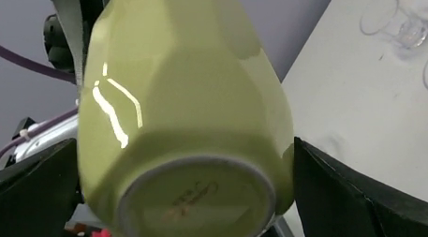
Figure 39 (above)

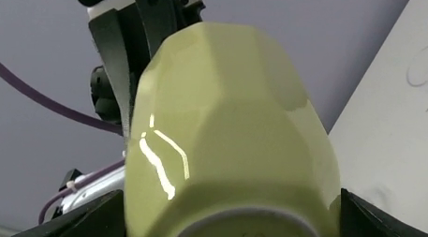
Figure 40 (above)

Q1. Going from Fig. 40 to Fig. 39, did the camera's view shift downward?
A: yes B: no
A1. A

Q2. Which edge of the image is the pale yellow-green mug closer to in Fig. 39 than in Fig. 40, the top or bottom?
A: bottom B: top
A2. B

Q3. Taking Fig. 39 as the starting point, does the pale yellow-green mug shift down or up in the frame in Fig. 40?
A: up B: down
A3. B

